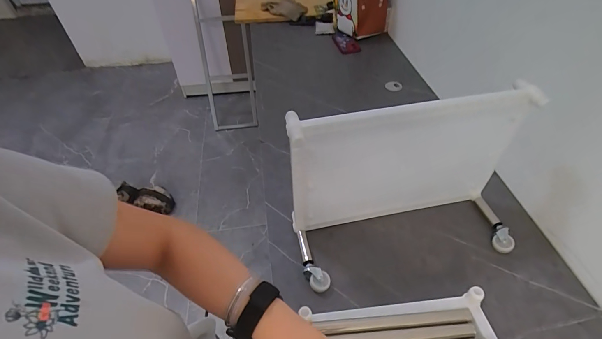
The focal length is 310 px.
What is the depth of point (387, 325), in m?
0.48
